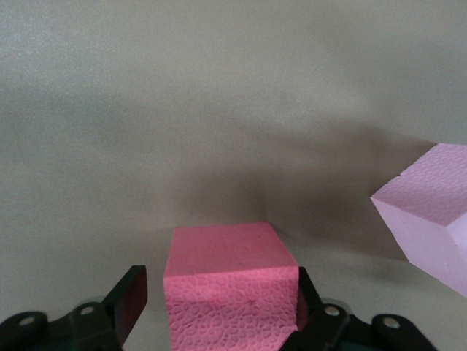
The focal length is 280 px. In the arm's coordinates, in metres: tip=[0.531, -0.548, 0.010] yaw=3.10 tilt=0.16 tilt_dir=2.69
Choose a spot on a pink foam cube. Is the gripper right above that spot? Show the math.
Pink foam cube: pixel (422, 204)
Where the gripper would land: (218, 285)
Offset right in the image ≈ 0.114 m
Offset up in the image ≈ 0.046 m
Image right, in the arm's axes = (cos(yaw), sin(yaw)) = (cos(3.10), sin(3.10)) = (-0.999, 0.042)
Image up, in the arm's axes = (-sin(yaw), cos(yaw)) = (-0.042, -0.999)
Move = offset right * image right + offset up * image up = 0.114 * (-0.999, 0.042) + 0.046 * (-0.042, -0.999) = (-0.116, -0.041) m
New position = tip + move = (0.531, -0.548) + (-0.116, -0.041) = (0.415, -0.589) m
Length of the move = sqrt((-0.116)^2 + (-0.041)^2) = 0.123 m
Lined up (within 0.02 m)? 0.123 >= 0.02, so no
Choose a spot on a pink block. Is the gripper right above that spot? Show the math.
Pink block: pixel (230, 276)
Where the gripper would land: (218, 285)
Offset right in the image ≈ 0.003 m
Offset up in the image ≈ 0.027 m
Image right, in the arm's axes = (cos(yaw), sin(yaw)) = (cos(3.10), sin(3.10)) = (-0.999, 0.042)
Image up, in the arm's axes = (-sin(yaw), cos(yaw)) = (-0.042, -0.999)
Move = offset right * image right + offset up * image up = 0.003 * (-0.999, 0.042) + 0.027 * (-0.042, -0.999) = (-0.004, -0.027) m
New position = tip + move = (0.531, -0.548) + (-0.004, -0.027) = (0.527, -0.575) m
Length of the move = sqrt((-0.004)^2 + (-0.027)^2) = 0.027 m
Lined up (within 0.02 m)? 0.027 >= 0.02, so no
